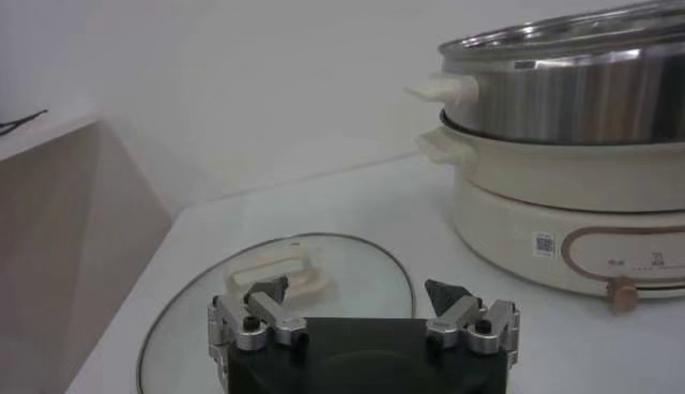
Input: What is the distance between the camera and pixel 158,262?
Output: 517 millimetres
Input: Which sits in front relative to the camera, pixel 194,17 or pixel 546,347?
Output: pixel 546,347
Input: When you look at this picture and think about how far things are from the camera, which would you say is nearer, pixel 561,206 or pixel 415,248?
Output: pixel 561,206
